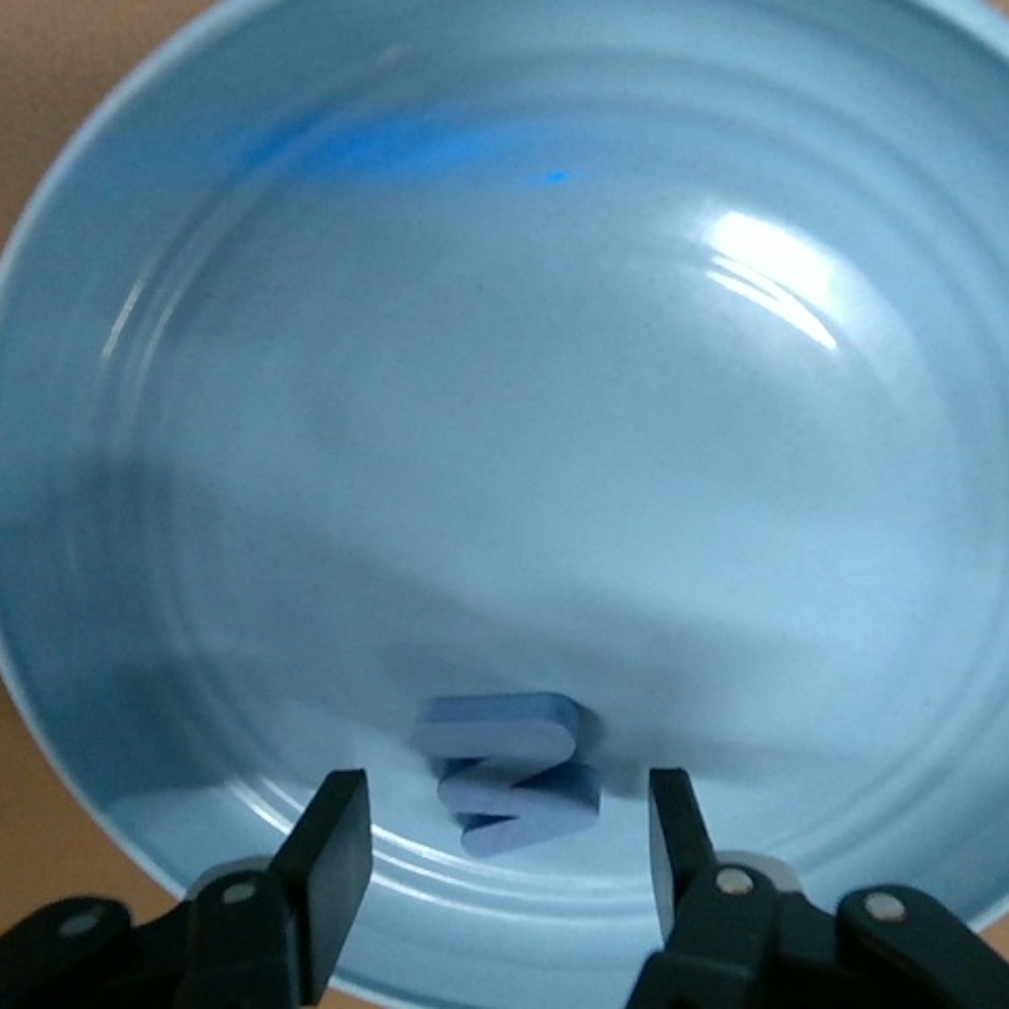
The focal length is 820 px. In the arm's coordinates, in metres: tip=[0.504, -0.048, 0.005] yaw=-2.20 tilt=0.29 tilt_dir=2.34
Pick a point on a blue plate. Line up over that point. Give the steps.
Blue plate: at (728, 373)
Going straight down, the gripper lands at: (508, 803)
Error right in the picture ≈ 0.038 m
Error up in the picture ≈ 0.087 m
Picture right, in the arm's axes = (cos(yaw), sin(yaw)) = (cos(-2.20), sin(-2.20)) = (-0.589, -0.808)
Picture up, in the arm's axes = (-sin(yaw), cos(yaw)) = (0.808, -0.589)
Move = error right · picture right + error up · picture up = 0.038 · (-0.589, -0.808) + 0.087 · (0.808, -0.589) = (0.048, -0.082) m
Goal = tip + move = (0.504, -0.048) + (0.048, -0.082) = (0.552, -0.130) m
Length of the move = √(0.048² + (-0.082)²) = 0.095 m
Already lined up (within 0.02 m)? 0.095 ≥ 0.02, so no
